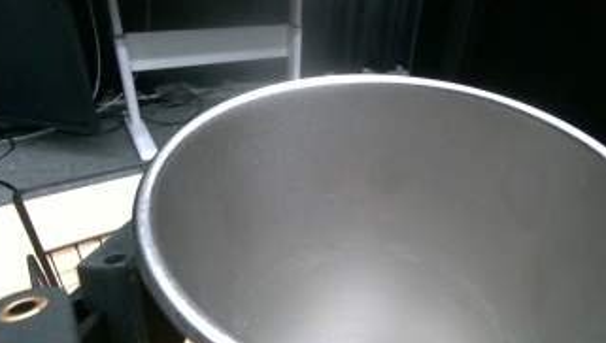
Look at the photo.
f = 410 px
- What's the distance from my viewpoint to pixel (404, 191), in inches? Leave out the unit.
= 4
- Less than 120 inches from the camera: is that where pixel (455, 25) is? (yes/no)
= Yes.
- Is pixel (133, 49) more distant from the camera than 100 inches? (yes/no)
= No.
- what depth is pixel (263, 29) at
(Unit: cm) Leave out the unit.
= 182
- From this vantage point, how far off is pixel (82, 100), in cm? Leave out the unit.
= 146
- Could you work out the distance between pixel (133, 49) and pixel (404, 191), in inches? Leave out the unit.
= 68
